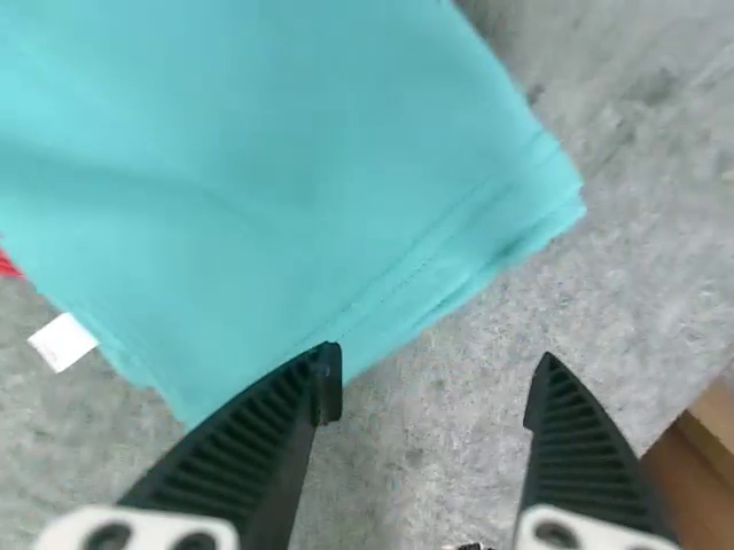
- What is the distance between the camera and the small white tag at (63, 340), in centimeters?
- 16 centimeters.
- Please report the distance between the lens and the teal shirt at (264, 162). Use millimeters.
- 162 millimeters.
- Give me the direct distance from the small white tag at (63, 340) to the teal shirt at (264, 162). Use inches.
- 3 inches.
